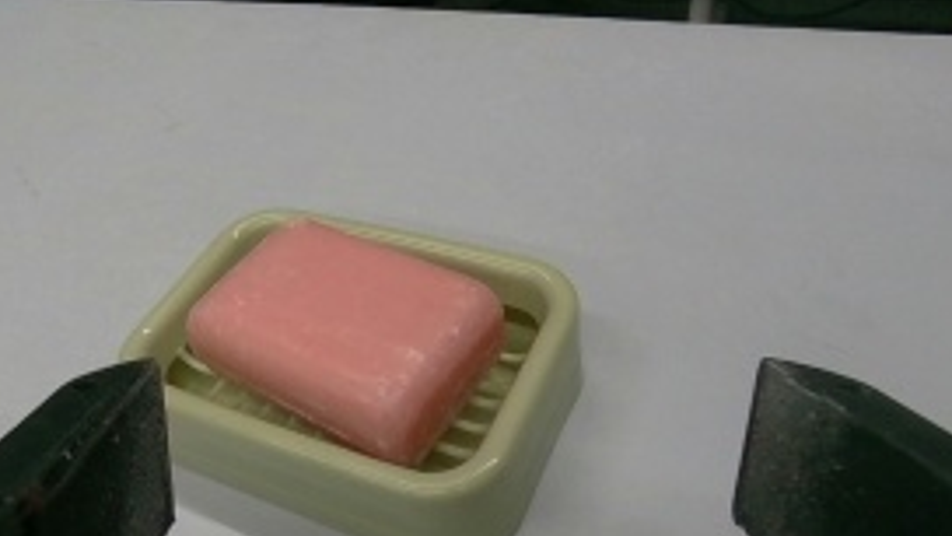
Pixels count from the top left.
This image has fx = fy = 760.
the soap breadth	53 mm.
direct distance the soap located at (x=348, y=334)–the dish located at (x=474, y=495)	52 mm.
